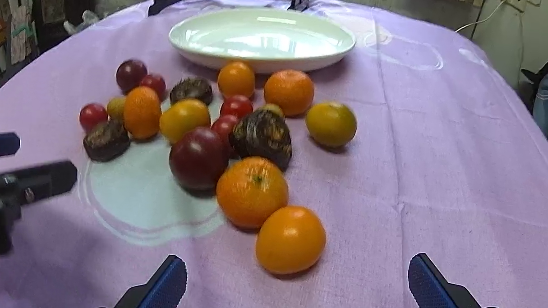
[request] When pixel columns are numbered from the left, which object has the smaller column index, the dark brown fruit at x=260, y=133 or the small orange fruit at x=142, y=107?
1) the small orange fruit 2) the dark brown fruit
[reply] 1
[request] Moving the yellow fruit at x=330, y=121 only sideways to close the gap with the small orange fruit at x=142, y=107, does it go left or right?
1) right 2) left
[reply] 2
